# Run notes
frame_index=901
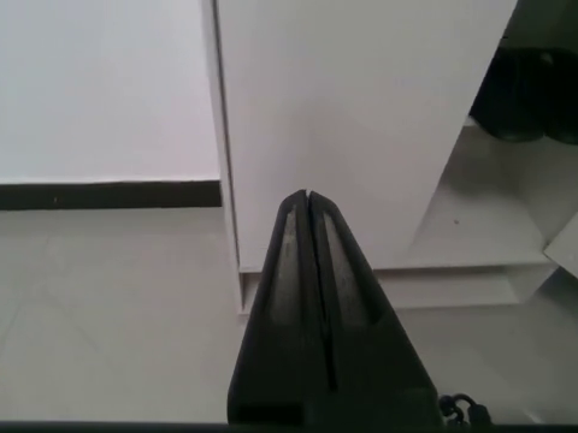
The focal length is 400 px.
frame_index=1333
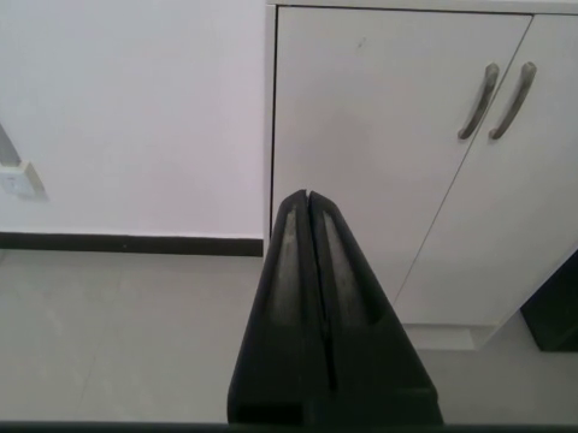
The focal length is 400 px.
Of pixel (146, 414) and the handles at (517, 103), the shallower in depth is the handles at (517, 103).
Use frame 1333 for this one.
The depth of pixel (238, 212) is 108 cm.
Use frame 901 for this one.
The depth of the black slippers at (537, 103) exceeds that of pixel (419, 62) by 16 cm.
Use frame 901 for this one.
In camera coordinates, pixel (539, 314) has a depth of 80 cm.
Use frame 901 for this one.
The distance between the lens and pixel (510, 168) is 81 cm.
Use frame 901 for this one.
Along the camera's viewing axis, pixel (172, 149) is 81 cm out.
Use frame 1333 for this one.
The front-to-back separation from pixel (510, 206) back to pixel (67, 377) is 31 cm.
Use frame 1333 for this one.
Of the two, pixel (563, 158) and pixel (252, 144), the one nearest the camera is pixel (563, 158).
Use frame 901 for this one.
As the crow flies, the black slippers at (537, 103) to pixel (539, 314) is 46 cm.
